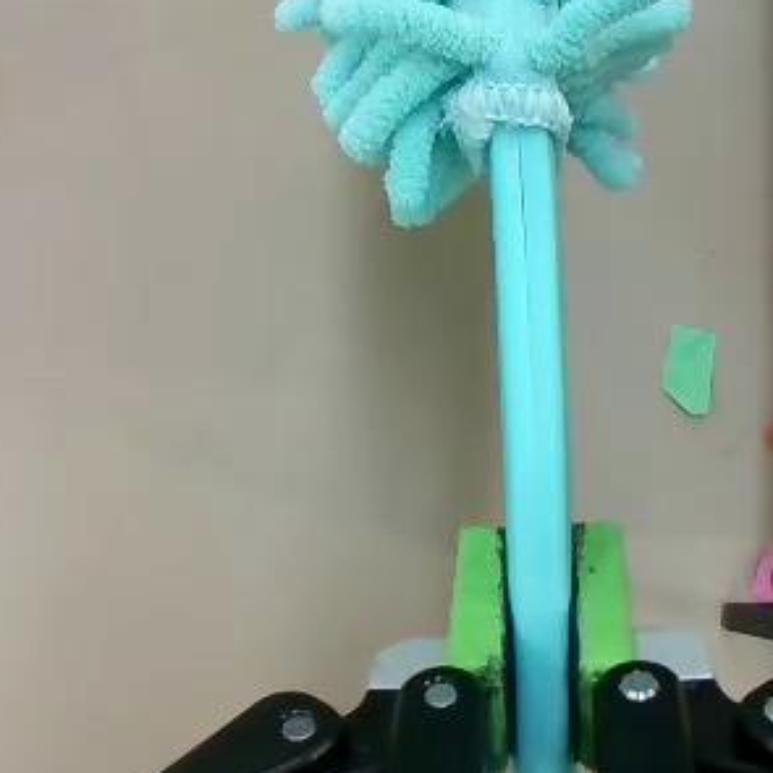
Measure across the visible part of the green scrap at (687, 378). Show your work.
Physical size: about 3.5 cm
Opposite edges: (685, 409), (692, 328)
Apparent size = sqrt((692 - 685)^2 + (409 - 328)^2) = 81 px
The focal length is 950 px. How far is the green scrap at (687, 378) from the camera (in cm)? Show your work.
Depth = focal length * physical size / apparent size = 950 * 3.5 / 81 = 41.0 cm
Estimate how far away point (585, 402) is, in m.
0.393
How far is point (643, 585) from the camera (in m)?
0.376
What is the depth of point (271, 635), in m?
0.363
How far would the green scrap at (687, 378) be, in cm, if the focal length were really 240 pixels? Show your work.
Depth = focal length * physical size / apparent size = 240 * 3.5 / 81 = 10.4 cm
